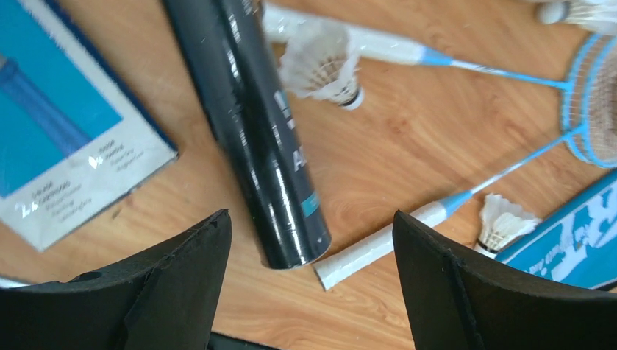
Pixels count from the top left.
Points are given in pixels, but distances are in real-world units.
spatial distance the spot at 425,166 to the spot at 387,259 = 0.12 metres.
Euclidean the spot at 387,295–the spot at 476,189 = 0.16 metres.
the spot at 476,189 depth (from camera) = 0.37 metres.
depth of the spot at 508,217 = 0.36 metres.
the spot at 357,320 z distance from camera = 0.37 metres.
